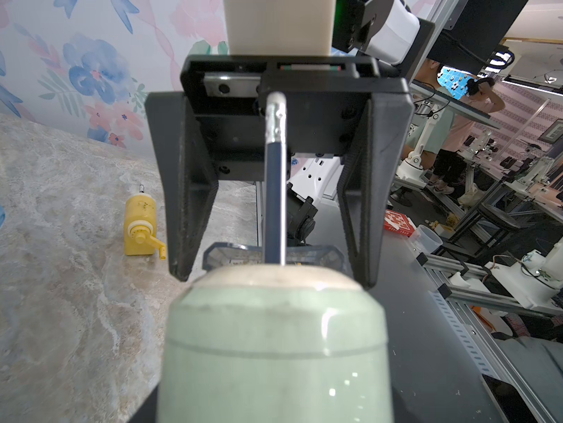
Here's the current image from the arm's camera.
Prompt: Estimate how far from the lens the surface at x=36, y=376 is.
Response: It's about 9.6 in away.

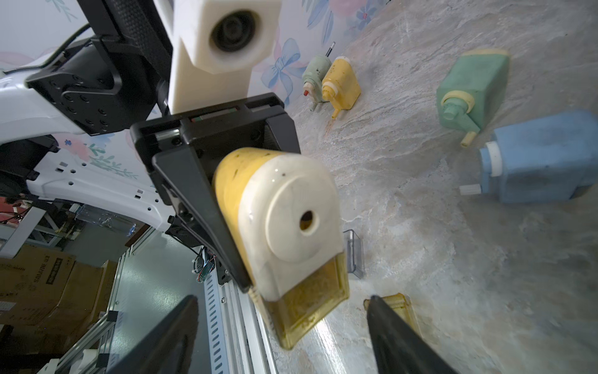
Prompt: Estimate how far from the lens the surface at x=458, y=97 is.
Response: It's about 10.4 in away.

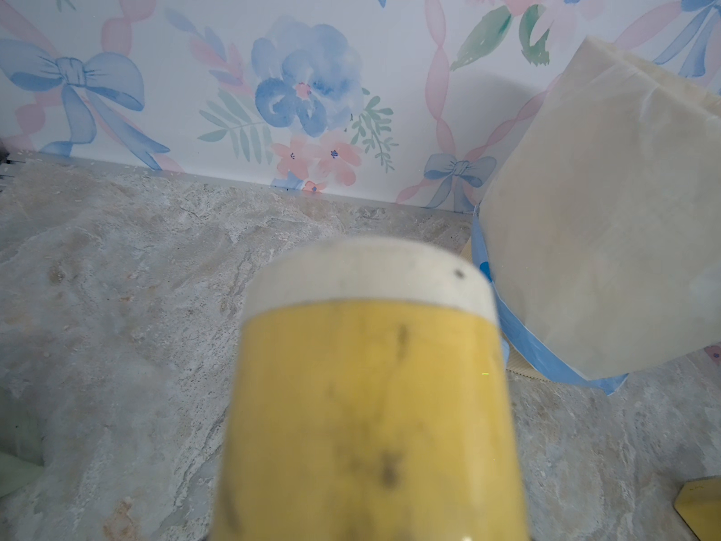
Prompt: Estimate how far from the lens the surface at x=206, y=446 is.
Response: It's about 10.4 in away.

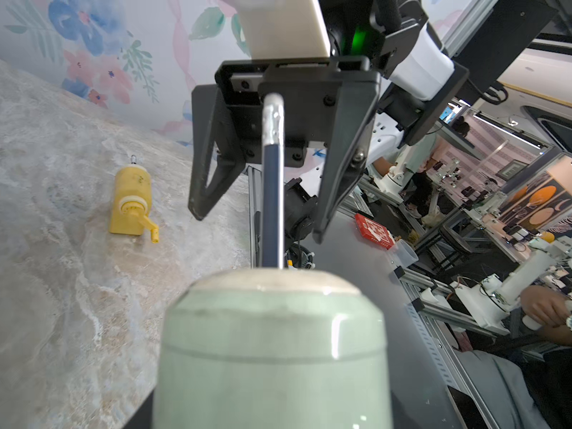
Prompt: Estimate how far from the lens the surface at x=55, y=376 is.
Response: It's about 8.3 in away.

